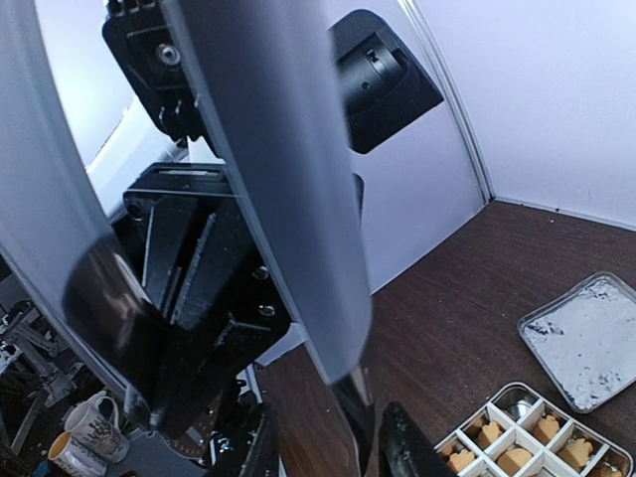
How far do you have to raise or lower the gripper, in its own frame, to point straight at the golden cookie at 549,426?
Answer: down: 20.7 centimeters
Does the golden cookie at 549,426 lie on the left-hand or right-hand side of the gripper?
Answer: right
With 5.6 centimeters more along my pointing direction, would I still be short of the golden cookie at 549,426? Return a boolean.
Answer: true
